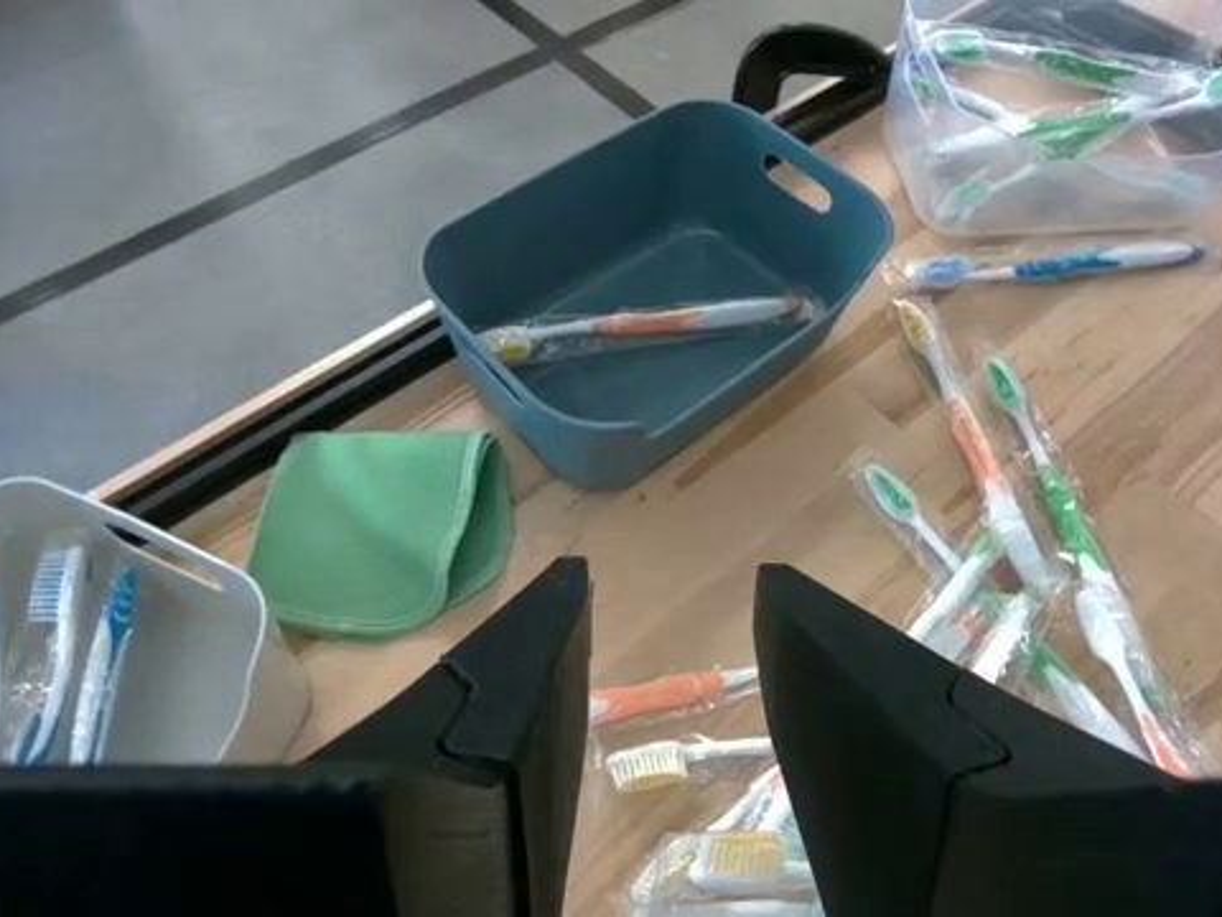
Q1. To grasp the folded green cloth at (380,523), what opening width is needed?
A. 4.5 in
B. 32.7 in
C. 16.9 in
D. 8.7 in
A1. A

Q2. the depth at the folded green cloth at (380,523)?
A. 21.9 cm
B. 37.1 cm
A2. B

